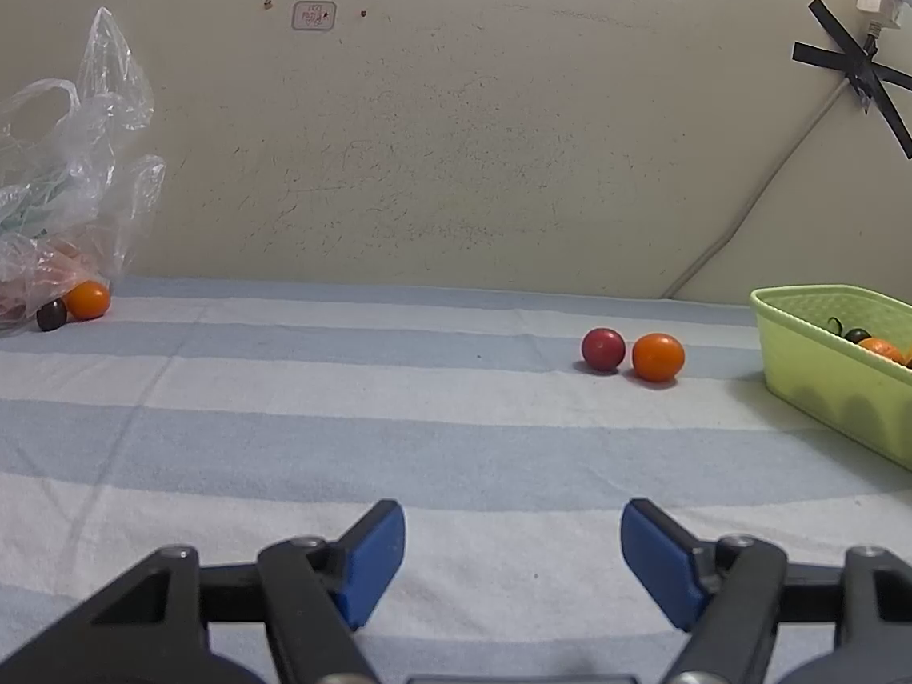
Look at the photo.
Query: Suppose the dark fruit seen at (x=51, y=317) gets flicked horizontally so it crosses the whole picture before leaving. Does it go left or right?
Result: Right.
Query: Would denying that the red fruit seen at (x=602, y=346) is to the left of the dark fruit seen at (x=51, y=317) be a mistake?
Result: No.
